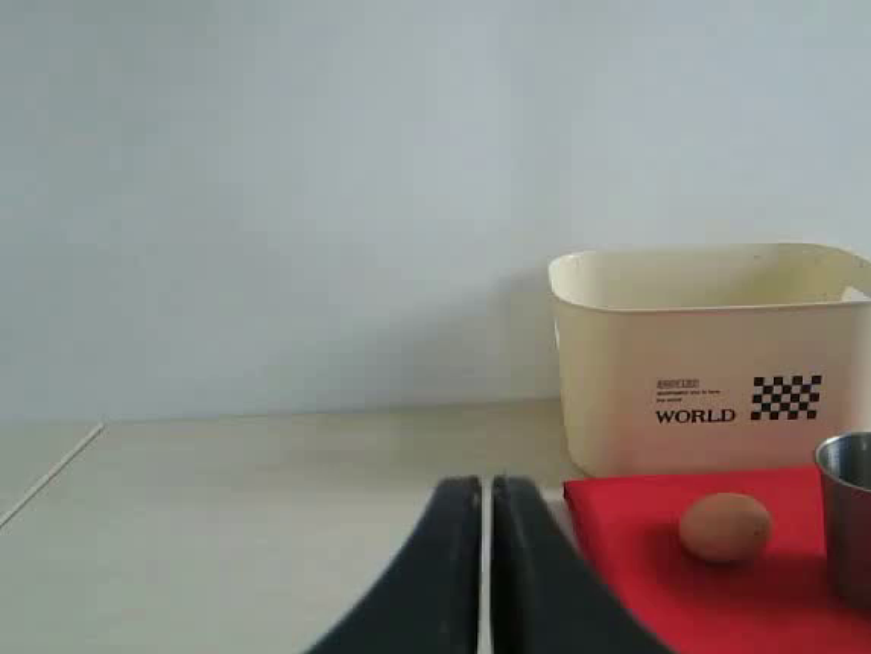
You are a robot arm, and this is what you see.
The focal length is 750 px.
pre-approach TCP alignment for the red cloth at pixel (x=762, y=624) (metres): right by 0.15, down by 0.22
jaw tips to the red cloth forward along the tool axis (metres): 0.22
